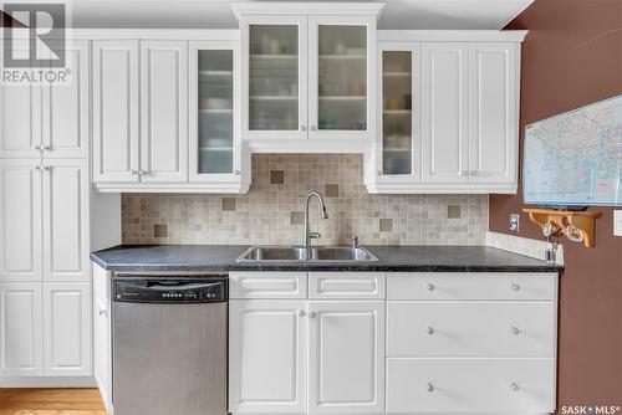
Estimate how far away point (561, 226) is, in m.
1.66
